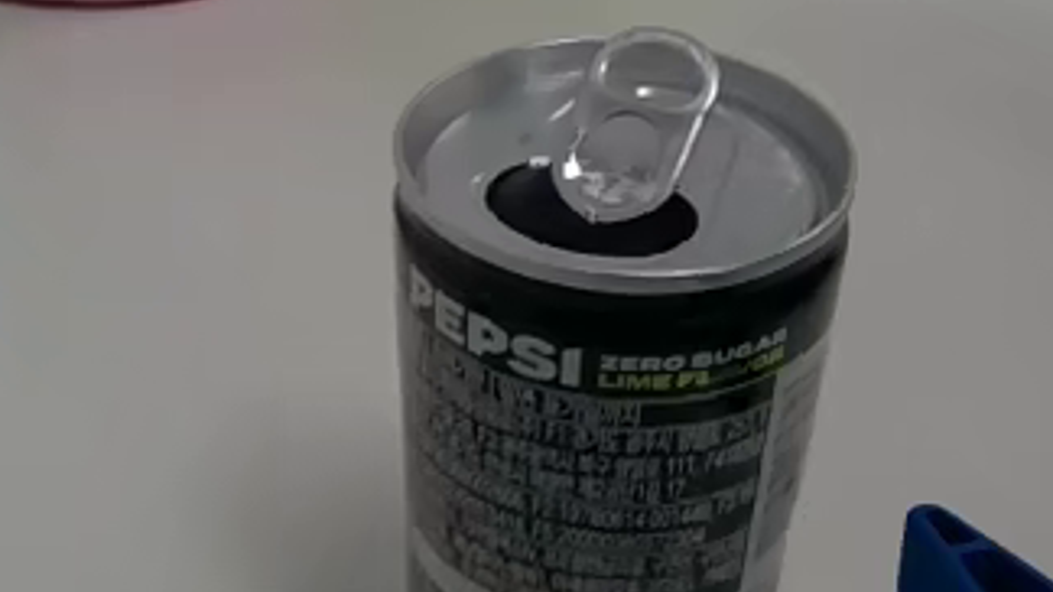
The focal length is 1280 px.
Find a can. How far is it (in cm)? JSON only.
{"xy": [615, 453], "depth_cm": 13.8}
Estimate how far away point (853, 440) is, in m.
0.246
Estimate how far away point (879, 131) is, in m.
0.347
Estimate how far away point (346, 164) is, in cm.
34.2
